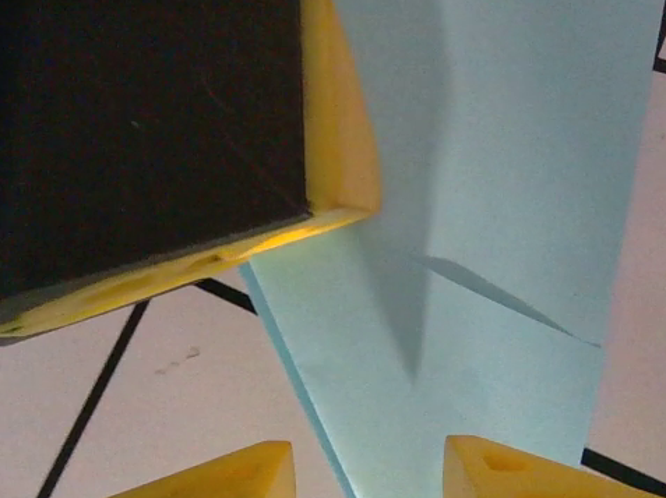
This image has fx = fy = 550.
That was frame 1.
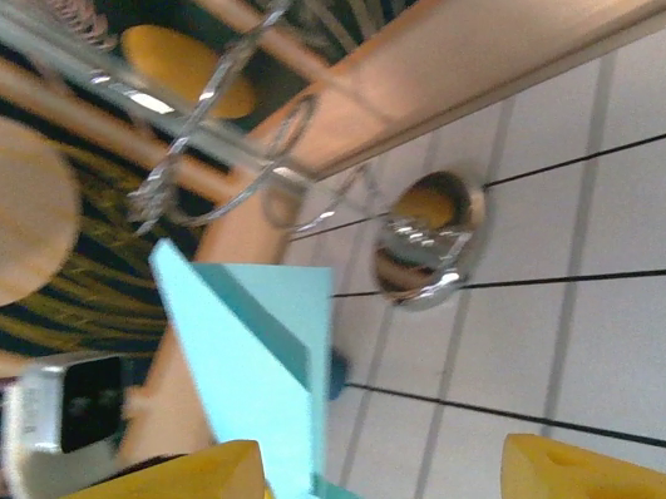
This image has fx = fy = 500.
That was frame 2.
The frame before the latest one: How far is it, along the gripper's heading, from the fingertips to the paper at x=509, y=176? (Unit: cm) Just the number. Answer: 7.0
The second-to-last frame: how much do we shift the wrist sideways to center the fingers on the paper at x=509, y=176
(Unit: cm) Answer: right: 3.8
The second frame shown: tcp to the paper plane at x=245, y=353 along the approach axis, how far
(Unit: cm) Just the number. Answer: 11.3
